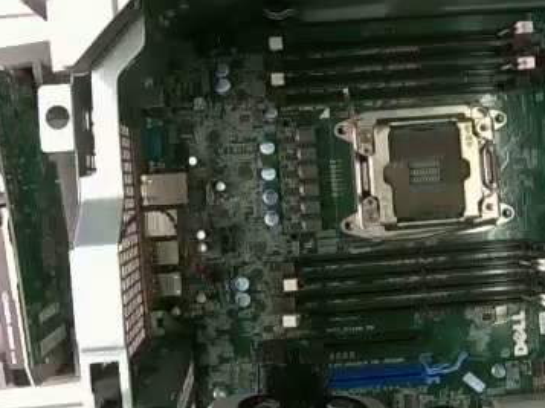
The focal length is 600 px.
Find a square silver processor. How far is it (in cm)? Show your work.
Pixel: (423, 159)
Edges: (354, 177), (495, 166)
Span in pixels = sqrt((495 - 354)**2 + (177 - 166)**2) = 141 px
True span ~ 8.4 cm
Depth = focal length * true span / span in pixels = 600 * 8.4 / 141 = 35.7 cm
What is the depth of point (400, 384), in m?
0.355
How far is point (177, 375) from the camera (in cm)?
29.9
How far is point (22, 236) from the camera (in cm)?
29.8
